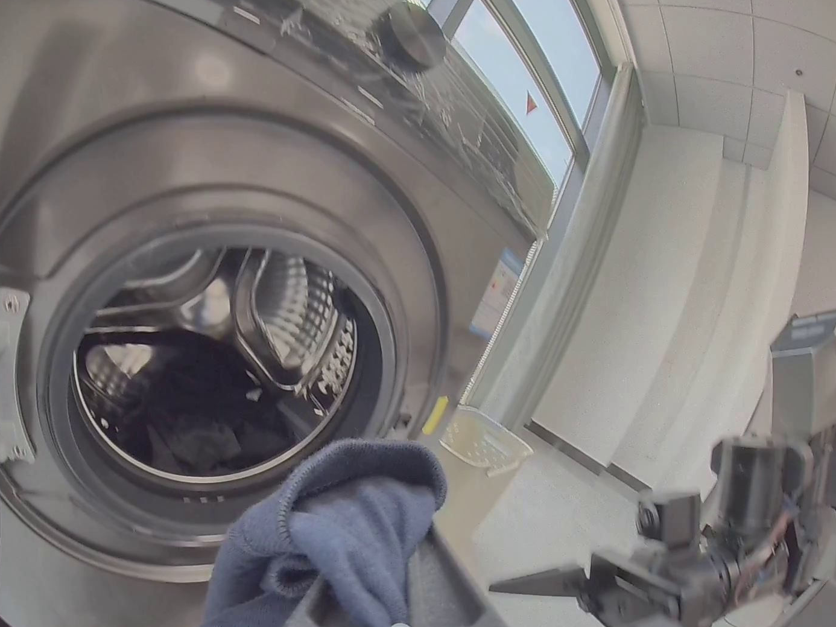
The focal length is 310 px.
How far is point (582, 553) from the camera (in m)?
0.951
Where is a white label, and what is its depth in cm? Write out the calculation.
Pixel: (506, 275)
Edges: (479, 334), (516, 255)
Size in pixels = √((516 - 479)² + (334 - 255)²) = 87 px
Physical size ≈ 11.2 cm
Distance from the camera = focal length × physical size / size in pixels = 310 × 11.2 / 87 = 39.9 cm
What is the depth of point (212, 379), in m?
0.494
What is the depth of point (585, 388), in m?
2.099
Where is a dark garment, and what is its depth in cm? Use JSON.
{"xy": [349, 519], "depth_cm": 6.0}
